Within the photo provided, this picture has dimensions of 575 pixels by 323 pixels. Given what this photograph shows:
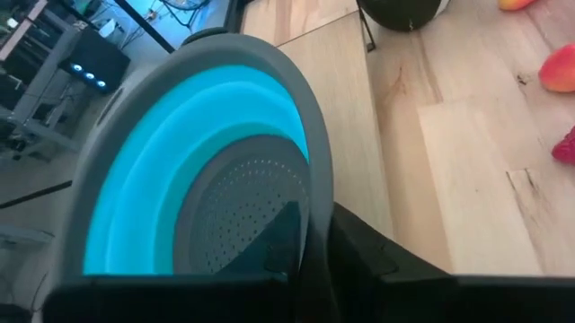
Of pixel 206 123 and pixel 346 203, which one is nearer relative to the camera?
pixel 346 203

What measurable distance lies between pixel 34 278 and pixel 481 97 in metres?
2.715

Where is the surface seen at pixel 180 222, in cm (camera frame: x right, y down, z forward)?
(-8.5, 4.6, 22.5)

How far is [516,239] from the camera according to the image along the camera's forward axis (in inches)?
6.78

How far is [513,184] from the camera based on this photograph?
18.5cm

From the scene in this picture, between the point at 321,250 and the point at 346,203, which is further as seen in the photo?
the point at 346,203

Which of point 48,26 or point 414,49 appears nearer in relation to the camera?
point 414,49

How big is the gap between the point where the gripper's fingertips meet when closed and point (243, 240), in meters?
0.095

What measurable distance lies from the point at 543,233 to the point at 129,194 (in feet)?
0.894

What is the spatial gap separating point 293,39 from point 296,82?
191 millimetres

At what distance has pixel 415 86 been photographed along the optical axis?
0.253 m

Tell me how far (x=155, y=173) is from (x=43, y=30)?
3.602m

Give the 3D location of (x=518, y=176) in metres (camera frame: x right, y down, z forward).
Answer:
(0.148, 0.008, 0.186)

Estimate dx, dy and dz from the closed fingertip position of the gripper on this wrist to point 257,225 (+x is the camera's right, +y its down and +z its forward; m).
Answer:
(-0.031, 0.021, 0.079)

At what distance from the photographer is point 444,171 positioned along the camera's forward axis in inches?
8.25

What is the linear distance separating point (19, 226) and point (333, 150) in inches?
121.77

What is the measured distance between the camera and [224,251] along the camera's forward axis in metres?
0.196

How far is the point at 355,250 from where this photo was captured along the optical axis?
69 mm

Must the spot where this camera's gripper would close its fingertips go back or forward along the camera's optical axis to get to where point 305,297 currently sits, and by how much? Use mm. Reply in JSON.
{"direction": "back", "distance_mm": 22}

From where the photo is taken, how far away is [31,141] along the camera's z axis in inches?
110.99

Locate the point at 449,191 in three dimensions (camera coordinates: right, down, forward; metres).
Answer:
(0.112, 0.019, 0.202)

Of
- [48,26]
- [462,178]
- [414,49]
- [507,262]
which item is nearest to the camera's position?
[507,262]

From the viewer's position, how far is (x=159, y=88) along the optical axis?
0.200 metres

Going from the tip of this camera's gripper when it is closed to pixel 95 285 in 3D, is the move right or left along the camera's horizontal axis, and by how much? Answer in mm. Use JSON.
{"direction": "left", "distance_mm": 33}

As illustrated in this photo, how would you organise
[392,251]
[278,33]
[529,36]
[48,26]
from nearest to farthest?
[392,251] → [529,36] → [278,33] → [48,26]

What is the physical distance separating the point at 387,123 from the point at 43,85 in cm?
349.2

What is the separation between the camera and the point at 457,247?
185 millimetres
